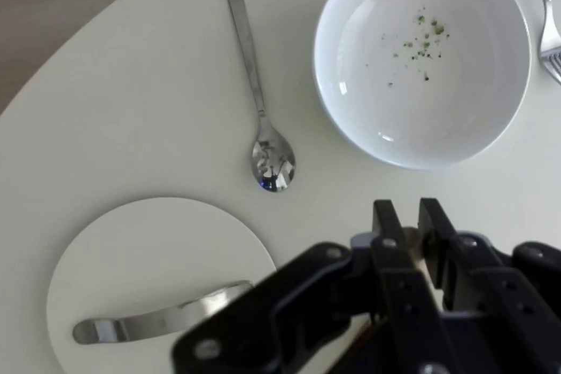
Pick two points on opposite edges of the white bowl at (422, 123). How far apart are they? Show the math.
True size ~ 17.6 cm
Edge pixels: (316, 79), (528, 79)
Size in pixels = 528 - 316 = 212 px
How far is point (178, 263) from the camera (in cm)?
35.6
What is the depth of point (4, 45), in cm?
96.3
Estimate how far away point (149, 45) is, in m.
0.345
